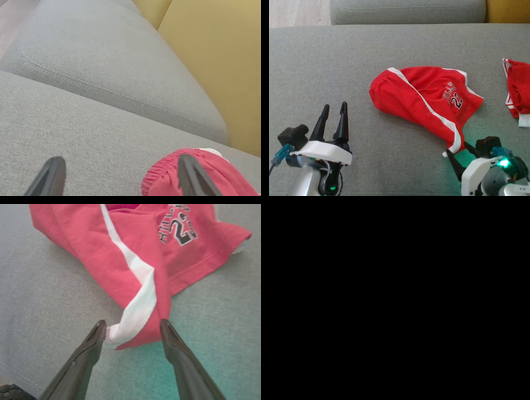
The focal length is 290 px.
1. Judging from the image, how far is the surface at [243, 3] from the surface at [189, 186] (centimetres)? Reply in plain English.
Close to 102.6 cm.
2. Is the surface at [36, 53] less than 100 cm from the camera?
yes
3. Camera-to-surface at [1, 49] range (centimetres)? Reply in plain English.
It's roughly 135.7 cm from the lens.
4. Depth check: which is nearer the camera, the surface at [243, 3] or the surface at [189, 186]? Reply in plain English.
The surface at [189, 186] is in front.
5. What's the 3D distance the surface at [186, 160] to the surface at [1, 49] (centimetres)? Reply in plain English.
Roughly 142.6 cm.
